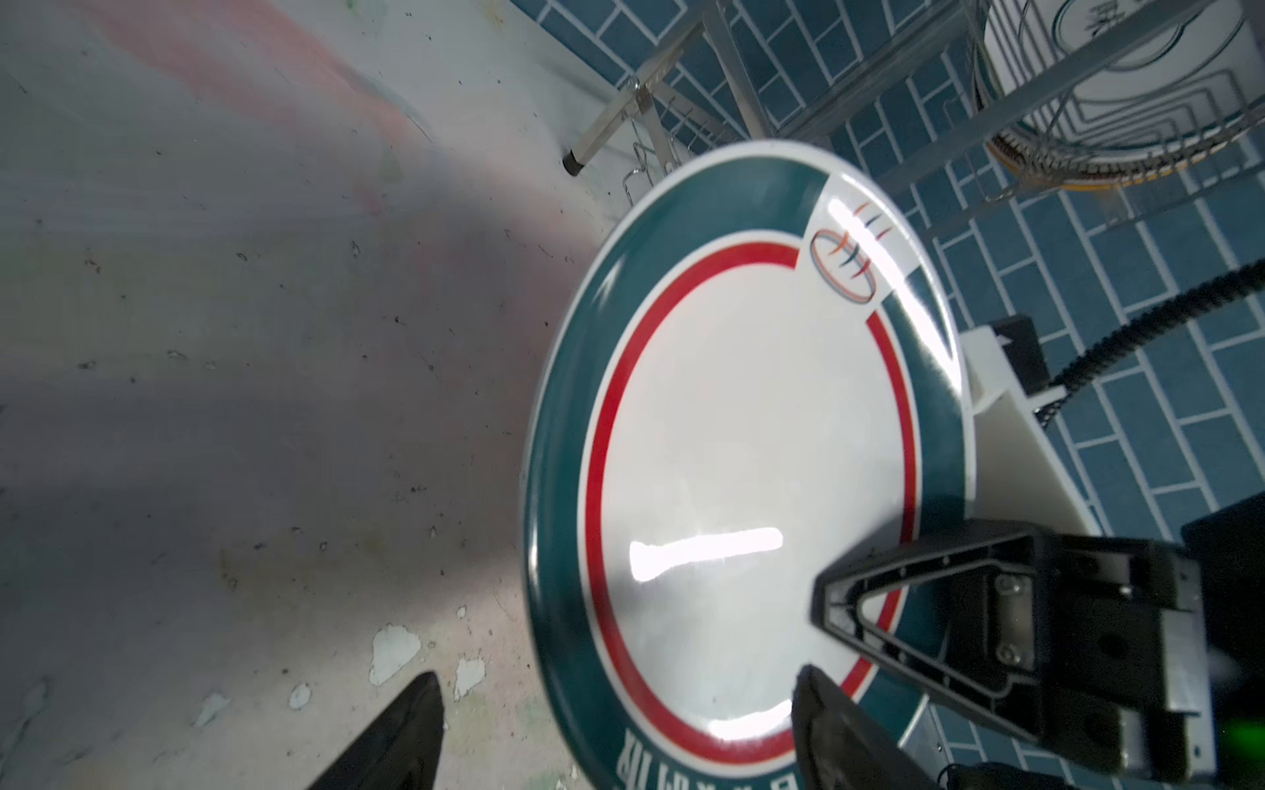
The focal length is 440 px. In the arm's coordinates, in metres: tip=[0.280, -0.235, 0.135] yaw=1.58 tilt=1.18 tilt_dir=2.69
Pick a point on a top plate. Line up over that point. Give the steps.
Top plate: at (753, 437)
Spot straight below the gripper: (579, 675)
Error right in the image ≈ 0.044 m
Error up in the image ≈ 0.062 m
Image right, in the arm's axes = (cos(yaw), sin(yaw)) = (cos(1.58), sin(1.58)) = (-0.009, 1.000)
Image up, in the arm's axes = (-sin(yaw), cos(yaw)) = (-1.000, -0.009)
Move = error right × image right + error up × image up = 0.044 × (-0.009, 1.000) + 0.062 × (-1.000, -0.009) = (-0.062, 0.043) m
Goal = tip + move = (0.280, -0.235) + (-0.062, 0.043) = (0.218, -0.192) m
Length of the move = √((-0.062)² + 0.043²) = 0.075 m
Lined up already (within 0.02 m)? 0.075 ≥ 0.02, so no
